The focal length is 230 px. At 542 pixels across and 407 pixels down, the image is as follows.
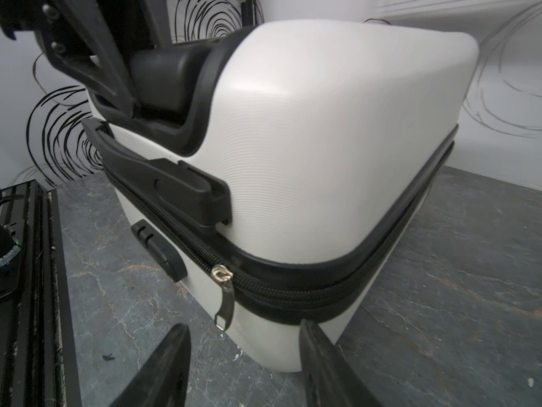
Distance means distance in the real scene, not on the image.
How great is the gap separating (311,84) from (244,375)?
23.8 centimetres

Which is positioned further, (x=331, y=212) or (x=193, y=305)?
(x=193, y=305)

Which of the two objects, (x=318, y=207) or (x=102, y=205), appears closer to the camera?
(x=318, y=207)

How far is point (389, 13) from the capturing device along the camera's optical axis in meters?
0.531

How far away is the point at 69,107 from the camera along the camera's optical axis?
1.740 feet

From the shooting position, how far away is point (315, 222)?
10.4 centimetres

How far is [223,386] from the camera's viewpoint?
208 millimetres

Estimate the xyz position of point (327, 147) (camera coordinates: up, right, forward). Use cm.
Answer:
(2.0, 2.1, 9.2)

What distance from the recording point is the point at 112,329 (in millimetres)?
245

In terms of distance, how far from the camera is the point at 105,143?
0.155 m

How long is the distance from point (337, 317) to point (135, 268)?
0.295 metres

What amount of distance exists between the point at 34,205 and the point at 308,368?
637 mm

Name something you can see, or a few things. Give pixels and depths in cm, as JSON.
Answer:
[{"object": "black lock block", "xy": [158, 251], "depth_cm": 18.1}, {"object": "zipper", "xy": [295, 294], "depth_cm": 11.8}]

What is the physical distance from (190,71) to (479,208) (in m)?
0.507

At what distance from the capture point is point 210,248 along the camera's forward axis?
129 millimetres

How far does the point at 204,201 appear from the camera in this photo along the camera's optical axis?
98mm

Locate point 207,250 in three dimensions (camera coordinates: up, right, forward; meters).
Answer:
(-0.026, -0.038, 0.130)

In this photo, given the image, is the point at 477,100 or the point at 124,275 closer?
the point at 124,275
